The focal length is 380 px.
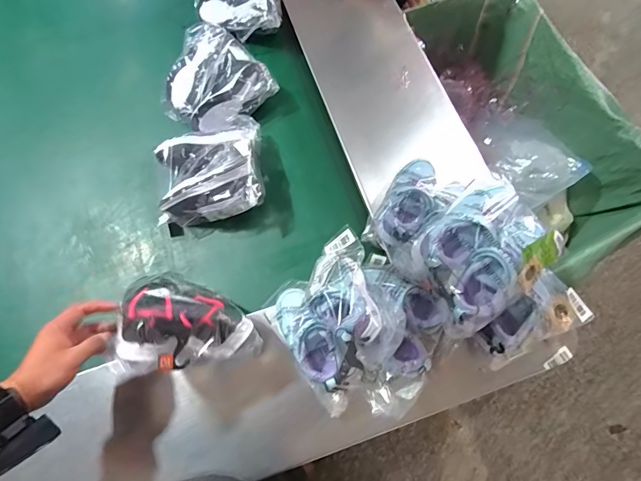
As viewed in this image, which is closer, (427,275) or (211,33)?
(427,275)

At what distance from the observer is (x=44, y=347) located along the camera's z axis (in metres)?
0.473

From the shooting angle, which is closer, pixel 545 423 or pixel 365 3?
pixel 365 3

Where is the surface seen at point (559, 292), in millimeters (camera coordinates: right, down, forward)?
(379, 82, 601)

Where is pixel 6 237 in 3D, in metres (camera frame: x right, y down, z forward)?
(-0.600, -0.005, 0.725)

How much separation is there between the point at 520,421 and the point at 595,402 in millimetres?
249

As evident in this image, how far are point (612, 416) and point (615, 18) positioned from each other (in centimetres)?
177.4

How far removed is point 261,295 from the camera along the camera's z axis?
703 millimetres

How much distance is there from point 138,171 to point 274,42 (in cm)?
42.9

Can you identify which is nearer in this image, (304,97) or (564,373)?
(304,97)

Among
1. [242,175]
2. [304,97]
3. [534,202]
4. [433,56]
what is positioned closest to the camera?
[242,175]

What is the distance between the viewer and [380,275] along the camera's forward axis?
0.625 meters

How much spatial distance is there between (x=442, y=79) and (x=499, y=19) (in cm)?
20.5

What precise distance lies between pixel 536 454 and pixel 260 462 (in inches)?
40.68

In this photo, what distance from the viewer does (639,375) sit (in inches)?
49.22

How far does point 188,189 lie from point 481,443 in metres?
1.173

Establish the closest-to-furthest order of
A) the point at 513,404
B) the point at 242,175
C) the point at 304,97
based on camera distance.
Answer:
the point at 242,175 < the point at 304,97 < the point at 513,404

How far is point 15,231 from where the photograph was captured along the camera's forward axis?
2.396 feet

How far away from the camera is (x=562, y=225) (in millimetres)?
1103

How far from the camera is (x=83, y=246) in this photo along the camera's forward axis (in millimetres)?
720

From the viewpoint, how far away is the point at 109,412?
0.614 m

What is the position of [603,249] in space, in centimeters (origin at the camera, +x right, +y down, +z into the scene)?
(56.2, 1.7, 75.3)

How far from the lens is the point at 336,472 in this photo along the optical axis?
1185 millimetres
